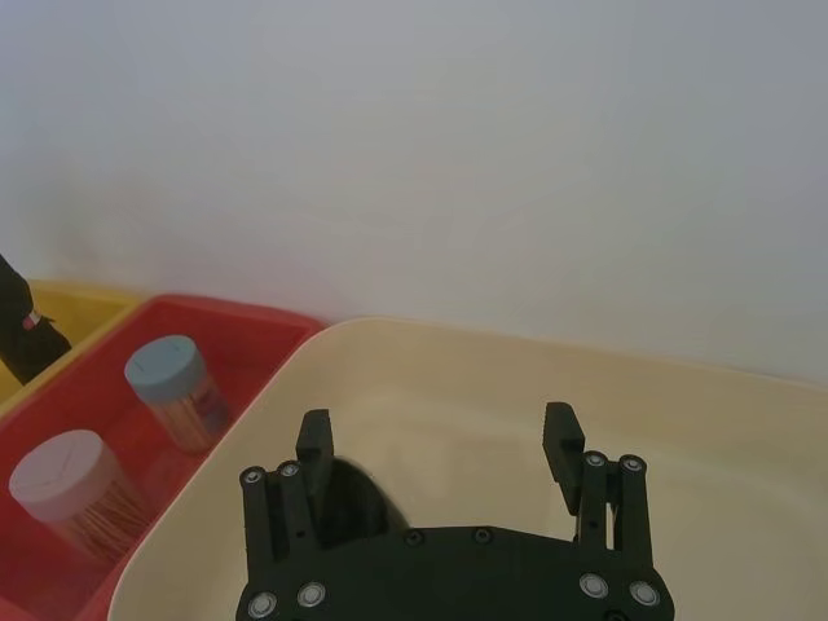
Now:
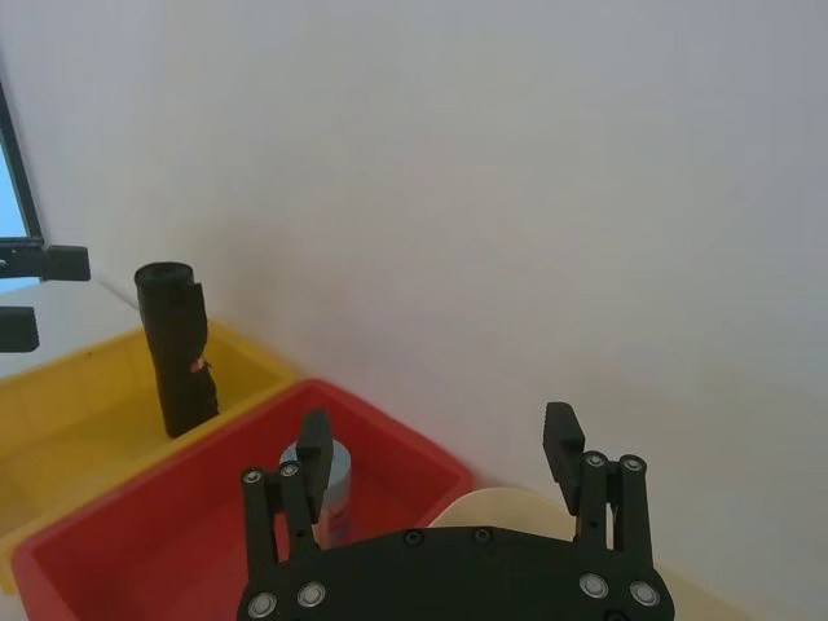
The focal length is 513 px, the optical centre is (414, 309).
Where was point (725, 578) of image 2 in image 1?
[541, 322]
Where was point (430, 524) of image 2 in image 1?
[280, 372]
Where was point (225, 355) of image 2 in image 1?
[64, 304]
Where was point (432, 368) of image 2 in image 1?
[249, 237]
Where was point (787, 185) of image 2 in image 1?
out of view
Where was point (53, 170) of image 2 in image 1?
out of view
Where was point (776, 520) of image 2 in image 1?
[554, 251]
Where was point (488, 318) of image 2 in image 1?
[269, 165]
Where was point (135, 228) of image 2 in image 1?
out of view
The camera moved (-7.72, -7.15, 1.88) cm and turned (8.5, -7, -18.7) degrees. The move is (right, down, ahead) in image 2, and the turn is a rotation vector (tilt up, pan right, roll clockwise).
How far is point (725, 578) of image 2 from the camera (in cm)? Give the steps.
Same point in image 1: (541, 322)
Lens distortion: small
Without the rotation = (541, 322) rotated by (-8.5, 7, 18.7) degrees = (588, 453)
Parallax in x = 588 − 725 = -137 px
Pixels from centre = 588 − 414 = 174 px
Depth = (focal length × move right − pixels from centre × move ahead) ÷ parallax = (513 × (-7.72) − 174 × 1.88) ÷ (-137) = (-3960.36 − 327.12) ÷ (-137) = -4287.48 ÷ (-137) = 31.3 cm
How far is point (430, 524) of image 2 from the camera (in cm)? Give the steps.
Same point in image 1: (280, 372)
Lens distortion: small
Without the rotation = (280, 372) rotated by (-8.5, 7, 18.7) degrees = (317, 411)
Parallax in x = 317 − 430 = -113 px
Pixels from centre = 317 − 414 = -97 px
Depth = (focal length × move right − pixels from centre × move ahead) ÷ parallax = (513 × (-7.72) − (-97) × 1.88) ÷ (-113) = (-3960.36 − (-182.36)) ÷ (-113) = -3778 ÷ (-113) = 33.4 cm
